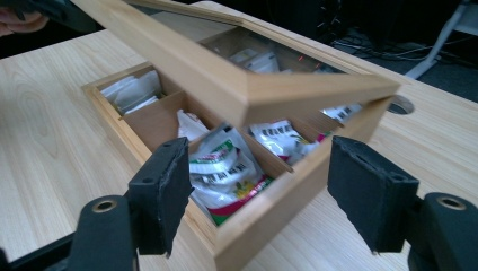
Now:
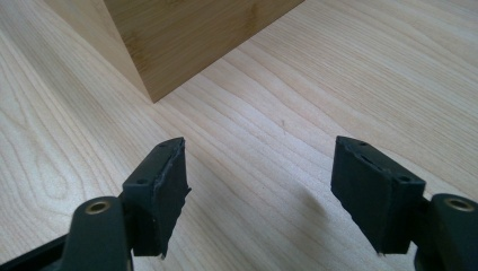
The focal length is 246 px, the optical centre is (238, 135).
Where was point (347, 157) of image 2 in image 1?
on the gripper
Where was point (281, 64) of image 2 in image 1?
[315, 253]
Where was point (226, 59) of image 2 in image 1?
[272, 244]
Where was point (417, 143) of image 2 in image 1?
out of view
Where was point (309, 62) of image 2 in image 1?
[336, 252]
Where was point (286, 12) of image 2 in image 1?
[316, 196]
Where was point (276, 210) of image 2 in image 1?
out of view
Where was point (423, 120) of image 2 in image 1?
out of view
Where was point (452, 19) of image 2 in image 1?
hidden
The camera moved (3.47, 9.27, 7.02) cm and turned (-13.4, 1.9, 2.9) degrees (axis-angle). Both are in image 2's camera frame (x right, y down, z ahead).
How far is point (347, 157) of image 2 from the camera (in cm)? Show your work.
In image 1: it moves with the camera, so can't triangulate
Depth by eye ≈ 7.9 cm
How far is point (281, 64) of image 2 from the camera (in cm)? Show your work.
In image 1: (315, 253)
Lens distortion: small
Without the rotation = (315, 253) rotated by (13.4, -1.9, -2.9) degrees = (305, 184)
Shift in y = 184 − 64 = 120 px
Pixels from centre = 184 − 135 = 49 px
Depth = (focal length × move down − pixels from centre × move ahead) ÷ shift = (246 × 9.27 − 49 × 7.02) ÷ 120 = (2280.42 − 343.98) ÷ 120 = 1936.44 ÷ 120 = 16.1 cm
